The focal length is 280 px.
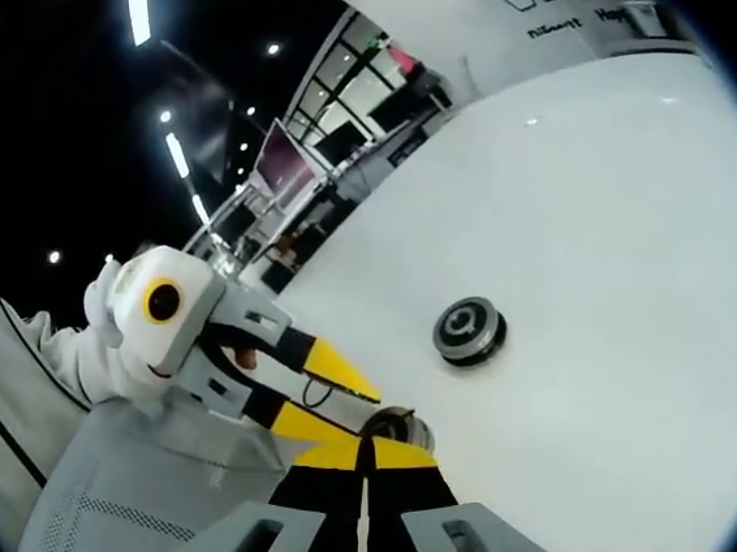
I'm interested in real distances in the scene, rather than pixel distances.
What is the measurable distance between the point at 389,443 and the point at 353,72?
424.5 cm

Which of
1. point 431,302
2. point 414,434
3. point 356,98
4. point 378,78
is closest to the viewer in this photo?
point 414,434

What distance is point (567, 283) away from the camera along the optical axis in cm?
13.5

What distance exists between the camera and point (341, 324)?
0.971 feet

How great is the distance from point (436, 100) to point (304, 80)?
8.218 ft

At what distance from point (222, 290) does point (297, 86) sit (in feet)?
15.339

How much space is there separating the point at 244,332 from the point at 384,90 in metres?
3.962

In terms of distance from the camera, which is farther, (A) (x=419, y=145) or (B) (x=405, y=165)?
(A) (x=419, y=145)

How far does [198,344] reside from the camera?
158 millimetres

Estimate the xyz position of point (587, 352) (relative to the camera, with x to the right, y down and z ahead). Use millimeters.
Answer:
(107, 33, 98)

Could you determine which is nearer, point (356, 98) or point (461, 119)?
point (461, 119)

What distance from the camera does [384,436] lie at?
123 mm

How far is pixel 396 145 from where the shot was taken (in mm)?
2052

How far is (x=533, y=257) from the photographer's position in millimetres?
171

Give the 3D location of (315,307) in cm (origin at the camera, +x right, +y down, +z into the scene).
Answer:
(-7.7, 4.6, 39.4)

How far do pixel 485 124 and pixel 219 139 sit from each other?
720mm

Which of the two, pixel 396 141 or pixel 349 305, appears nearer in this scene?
pixel 349 305

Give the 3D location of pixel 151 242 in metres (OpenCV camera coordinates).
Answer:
(-3.691, -0.679, 3.625)

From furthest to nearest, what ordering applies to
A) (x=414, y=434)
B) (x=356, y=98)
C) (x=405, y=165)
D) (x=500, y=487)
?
(x=356, y=98) → (x=405, y=165) → (x=414, y=434) → (x=500, y=487)

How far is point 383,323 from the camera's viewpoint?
243 mm

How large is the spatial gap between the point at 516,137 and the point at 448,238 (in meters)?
0.255

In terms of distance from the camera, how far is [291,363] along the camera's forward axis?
0.484 feet

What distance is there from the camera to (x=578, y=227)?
15.4 cm
